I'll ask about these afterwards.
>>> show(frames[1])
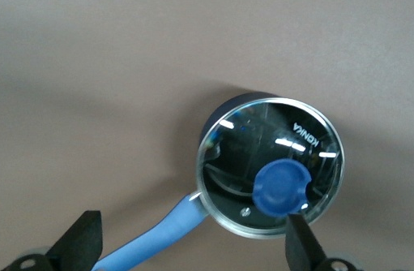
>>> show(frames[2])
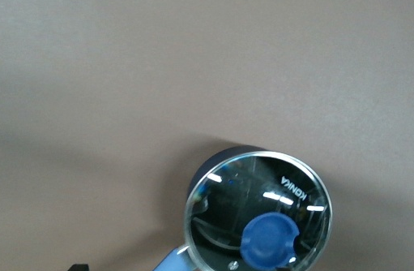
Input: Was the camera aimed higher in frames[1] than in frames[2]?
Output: no
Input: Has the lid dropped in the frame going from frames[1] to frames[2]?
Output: yes
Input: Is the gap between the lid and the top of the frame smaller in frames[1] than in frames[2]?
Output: yes
